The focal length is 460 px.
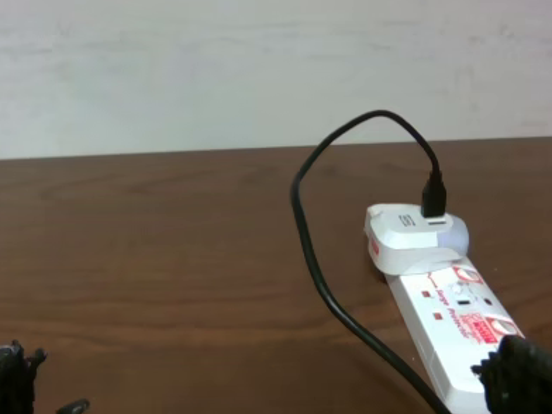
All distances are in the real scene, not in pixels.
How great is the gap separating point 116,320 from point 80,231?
14.3 centimetres

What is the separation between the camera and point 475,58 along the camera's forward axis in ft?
1.91

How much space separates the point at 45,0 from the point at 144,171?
21.9 cm

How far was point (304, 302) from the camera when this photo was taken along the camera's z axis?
35.1 centimetres

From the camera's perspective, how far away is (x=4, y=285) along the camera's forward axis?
372 mm

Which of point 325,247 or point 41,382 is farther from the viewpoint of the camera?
point 325,247

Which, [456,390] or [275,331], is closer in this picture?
[456,390]

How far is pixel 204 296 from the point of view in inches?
14.05

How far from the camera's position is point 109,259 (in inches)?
15.72

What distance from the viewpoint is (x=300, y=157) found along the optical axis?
1.893ft

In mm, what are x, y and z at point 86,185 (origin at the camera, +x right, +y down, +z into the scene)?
(-223, -26, 525)

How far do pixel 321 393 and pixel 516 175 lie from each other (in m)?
0.38

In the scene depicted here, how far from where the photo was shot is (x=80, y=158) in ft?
1.95

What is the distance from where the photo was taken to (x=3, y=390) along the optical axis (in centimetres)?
8.0

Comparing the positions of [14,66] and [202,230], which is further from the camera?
[14,66]

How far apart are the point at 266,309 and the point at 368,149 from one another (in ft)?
1.03

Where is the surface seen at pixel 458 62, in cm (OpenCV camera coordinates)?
(22.6, -17.9, 58.4)

